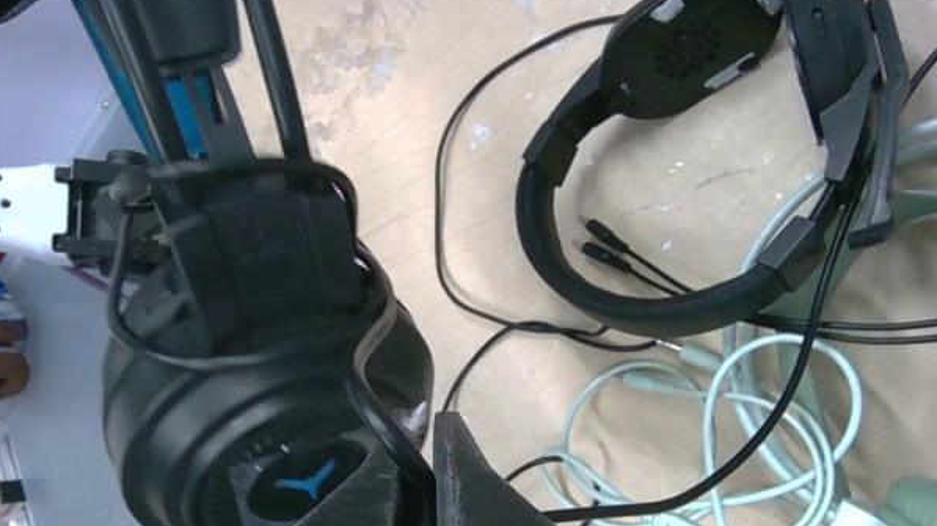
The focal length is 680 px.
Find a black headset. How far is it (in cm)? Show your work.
Pixel: (692, 38)
Endpoints: (526, 150), (892, 150)
Apparent size = 892 - 526 = 366 px
Physical size ≈ 17.0 cm
Depth = focal length × physical size / apparent size = 680 × 17.0 / 366 = 31.6 cm
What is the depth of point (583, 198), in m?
0.410
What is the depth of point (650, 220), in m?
0.385
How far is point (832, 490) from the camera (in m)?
0.277
